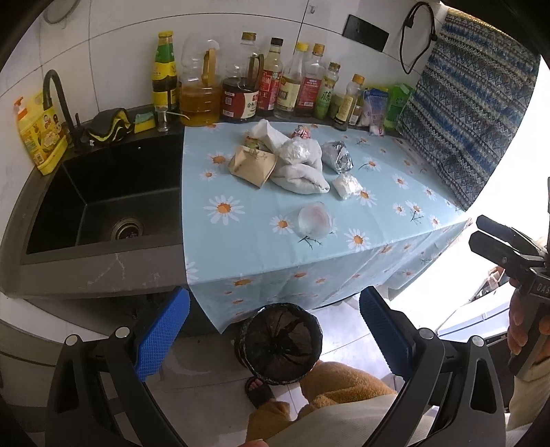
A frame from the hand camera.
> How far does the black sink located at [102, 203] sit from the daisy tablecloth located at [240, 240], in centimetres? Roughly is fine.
roughly 54 cm
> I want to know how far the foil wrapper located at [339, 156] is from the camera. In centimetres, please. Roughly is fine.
roughly 44 cm
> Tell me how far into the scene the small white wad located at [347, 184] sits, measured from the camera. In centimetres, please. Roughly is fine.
roughly 40 cm
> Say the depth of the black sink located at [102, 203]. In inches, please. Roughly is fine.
roughly 20 in
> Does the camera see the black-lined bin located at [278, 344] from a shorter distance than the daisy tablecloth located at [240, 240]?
no
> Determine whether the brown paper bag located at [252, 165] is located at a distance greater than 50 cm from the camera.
no
